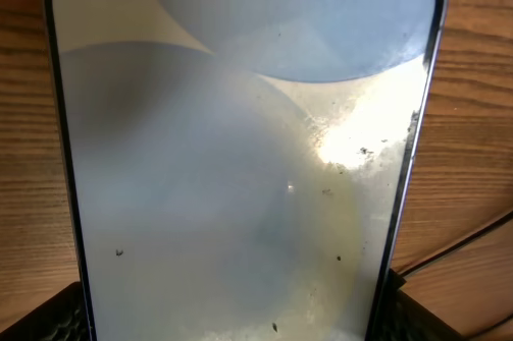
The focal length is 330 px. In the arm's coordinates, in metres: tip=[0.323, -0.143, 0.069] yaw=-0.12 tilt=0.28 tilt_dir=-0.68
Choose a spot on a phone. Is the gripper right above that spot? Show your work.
Phone: at (242, 103)
Where the gripper would land: (213, 301)
Gap right in the picture ≈ 0.006 m
Gap up in the picture ≈ 0.059 m
Picture right, in the arm's axes = (cos(yaw), sin(yaw)) = (cos(-0.12), sin(-0.12)) = (0.993, -0.120)
Picture up, in the arm's axes = (-sin(yaw), cos(yaw)) = (0.120, 0.993)
Move = gap right · picture right + gap up · picture up = 0.006 · (0.993, -0.120) + 0.059 · (0.120, 0.993) = (0.013, 0.058) m
New position = tip + move = (0.323, -0.143) + (0.013, 0.058) = (0.336, -0.085) m
Distance to move = √(0.013² + 0.058²) = 0.059 m
Lined up (within 0.02 m)? 0.059 ≥ 0.02, so no
